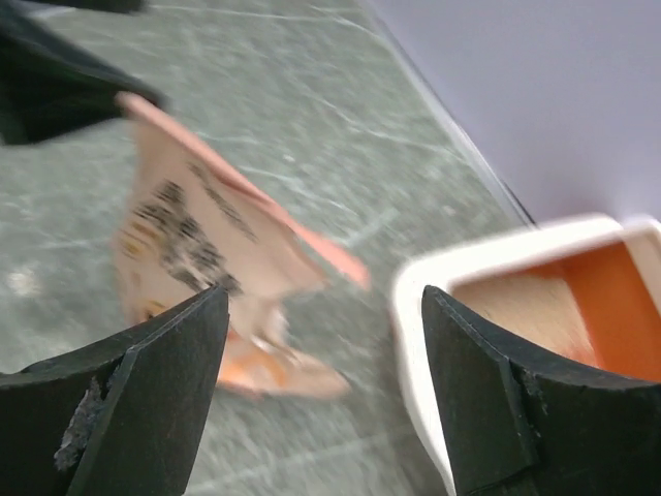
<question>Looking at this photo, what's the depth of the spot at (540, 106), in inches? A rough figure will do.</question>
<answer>23 in</answer>
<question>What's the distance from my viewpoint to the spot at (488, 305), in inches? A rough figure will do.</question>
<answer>22 in</answer>
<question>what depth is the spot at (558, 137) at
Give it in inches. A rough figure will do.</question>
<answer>23 in</answer>
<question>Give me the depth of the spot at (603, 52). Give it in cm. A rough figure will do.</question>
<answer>48 cm</answer>
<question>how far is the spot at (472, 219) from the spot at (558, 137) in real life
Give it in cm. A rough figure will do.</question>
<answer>16 cm</answer>
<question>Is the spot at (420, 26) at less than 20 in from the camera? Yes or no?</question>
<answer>no</answer>
